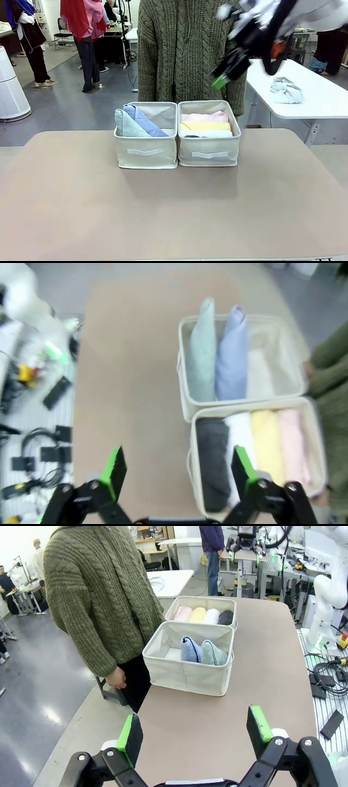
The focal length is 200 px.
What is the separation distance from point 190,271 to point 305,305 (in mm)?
1961

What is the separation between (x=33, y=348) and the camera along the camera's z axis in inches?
29.75

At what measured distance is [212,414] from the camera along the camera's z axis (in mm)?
409

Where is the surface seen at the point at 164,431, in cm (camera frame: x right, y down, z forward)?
(-2.7, 8.5, 50.6)

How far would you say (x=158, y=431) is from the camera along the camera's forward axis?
506mm

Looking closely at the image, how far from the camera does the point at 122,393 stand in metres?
0.55

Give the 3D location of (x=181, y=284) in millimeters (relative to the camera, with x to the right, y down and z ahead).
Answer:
(28, -443, 688)

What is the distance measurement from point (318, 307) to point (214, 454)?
2.58m

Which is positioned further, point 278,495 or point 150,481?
point 150,481

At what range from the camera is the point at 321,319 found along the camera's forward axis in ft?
5.78

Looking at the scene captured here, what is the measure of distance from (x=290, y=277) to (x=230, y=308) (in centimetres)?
239.0

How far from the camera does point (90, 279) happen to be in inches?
80.02

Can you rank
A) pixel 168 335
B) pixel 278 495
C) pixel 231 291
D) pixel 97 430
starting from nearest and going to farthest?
pixel 278 495 → pixel 97 430 → pixel 168 335 → pixel 231 291

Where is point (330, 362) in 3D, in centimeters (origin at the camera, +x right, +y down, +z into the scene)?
(49.2, -11.4, 48.0)

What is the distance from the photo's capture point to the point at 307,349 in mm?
1600

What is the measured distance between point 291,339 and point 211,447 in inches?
69.56

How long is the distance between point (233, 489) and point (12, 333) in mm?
1205

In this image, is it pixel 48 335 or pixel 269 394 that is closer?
pixel 269 394

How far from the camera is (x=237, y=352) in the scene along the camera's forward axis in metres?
0.43

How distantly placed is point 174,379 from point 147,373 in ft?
0.27

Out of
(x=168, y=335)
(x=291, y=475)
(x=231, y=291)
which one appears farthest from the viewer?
(x=231, y=291)

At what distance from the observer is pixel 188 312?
635mm
